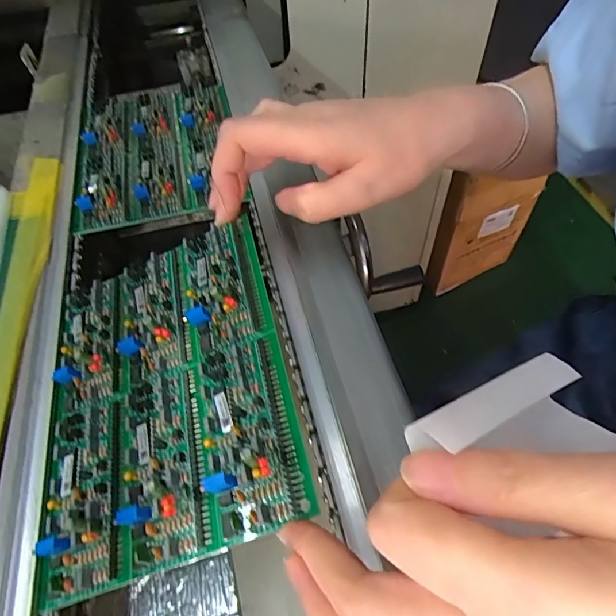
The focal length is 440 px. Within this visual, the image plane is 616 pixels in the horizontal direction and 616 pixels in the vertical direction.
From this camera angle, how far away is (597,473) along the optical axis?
10.5cm

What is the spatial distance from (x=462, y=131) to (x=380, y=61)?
1.407ft

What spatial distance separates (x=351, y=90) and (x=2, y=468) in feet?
1.98

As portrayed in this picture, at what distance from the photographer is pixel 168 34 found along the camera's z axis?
0.80m

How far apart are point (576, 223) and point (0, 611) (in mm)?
1525

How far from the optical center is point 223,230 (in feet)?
0.83

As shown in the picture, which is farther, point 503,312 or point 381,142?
point 503,312

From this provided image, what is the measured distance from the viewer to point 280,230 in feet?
0.94

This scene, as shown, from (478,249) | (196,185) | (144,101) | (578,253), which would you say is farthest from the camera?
(578,253)

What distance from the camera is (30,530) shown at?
0.19 m

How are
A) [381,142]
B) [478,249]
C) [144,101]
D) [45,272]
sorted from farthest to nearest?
[478,249]
[144,101]
[45,272]
[381,142]

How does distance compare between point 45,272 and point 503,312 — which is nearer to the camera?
point 45,272

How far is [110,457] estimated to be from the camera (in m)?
0.21

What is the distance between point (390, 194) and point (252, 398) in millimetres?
123

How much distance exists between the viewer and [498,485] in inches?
4.39

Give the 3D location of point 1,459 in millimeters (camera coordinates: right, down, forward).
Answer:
(-145, 72, 207)

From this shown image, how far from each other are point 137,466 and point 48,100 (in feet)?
1.17

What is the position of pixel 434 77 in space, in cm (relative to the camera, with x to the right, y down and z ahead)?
(18.4, -33.6, 63.9)

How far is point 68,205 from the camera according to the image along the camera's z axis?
1.024ft

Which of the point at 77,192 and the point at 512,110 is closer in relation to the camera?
the point at 512,110

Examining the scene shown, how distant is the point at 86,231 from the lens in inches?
12.18

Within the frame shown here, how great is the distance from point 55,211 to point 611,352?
421mm

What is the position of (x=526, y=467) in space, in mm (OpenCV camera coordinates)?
(55, 41, 112)
